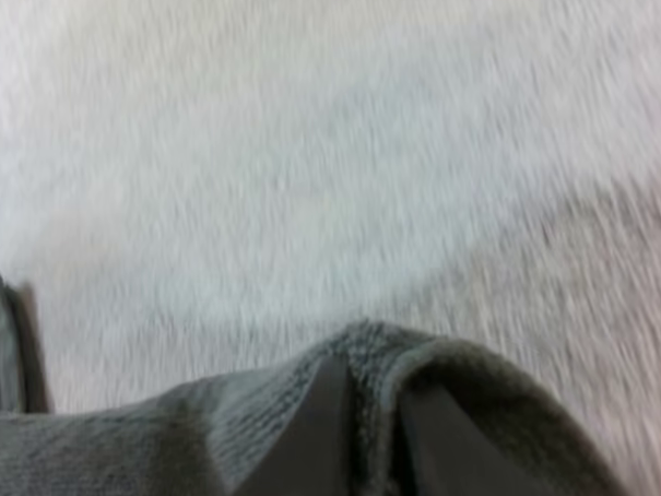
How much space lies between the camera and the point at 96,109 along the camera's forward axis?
363 mm

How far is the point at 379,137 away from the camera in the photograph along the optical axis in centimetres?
23.1

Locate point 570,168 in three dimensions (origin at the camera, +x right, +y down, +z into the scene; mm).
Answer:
(67, -22, 185)

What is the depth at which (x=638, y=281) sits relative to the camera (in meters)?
0.171

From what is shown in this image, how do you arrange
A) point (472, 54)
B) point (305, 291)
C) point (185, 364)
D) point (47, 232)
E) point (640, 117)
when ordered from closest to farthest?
point (640, 117) < point (472, 54) < point (305, 291) < point (185, 364) < point (47, 232)

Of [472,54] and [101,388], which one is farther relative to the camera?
[101,388]

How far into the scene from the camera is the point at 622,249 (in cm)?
17.4

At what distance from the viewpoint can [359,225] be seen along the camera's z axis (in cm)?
23.6

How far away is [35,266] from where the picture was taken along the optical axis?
1.325 ft

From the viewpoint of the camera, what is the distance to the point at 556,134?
0.617 feet

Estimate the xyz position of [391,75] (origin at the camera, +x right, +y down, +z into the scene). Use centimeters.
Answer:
(2.1, -5.9, 22.9)

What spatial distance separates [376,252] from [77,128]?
0.740ft

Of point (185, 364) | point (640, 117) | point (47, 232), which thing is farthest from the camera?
point (47, 232)

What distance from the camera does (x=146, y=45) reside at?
33.3cm

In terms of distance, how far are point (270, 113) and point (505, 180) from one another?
0.364 feet

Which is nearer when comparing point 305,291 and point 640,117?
point 640,117

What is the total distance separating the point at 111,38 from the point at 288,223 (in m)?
0.169

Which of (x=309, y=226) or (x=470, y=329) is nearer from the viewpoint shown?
(x=470, y=329)

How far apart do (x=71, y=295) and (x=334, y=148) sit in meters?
0.204

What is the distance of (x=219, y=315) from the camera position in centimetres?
28.7

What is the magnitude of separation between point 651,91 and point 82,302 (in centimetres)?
29.9

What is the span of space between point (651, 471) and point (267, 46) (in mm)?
204

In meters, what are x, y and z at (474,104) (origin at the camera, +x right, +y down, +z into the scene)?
(0.045, -0.044, 0.207)
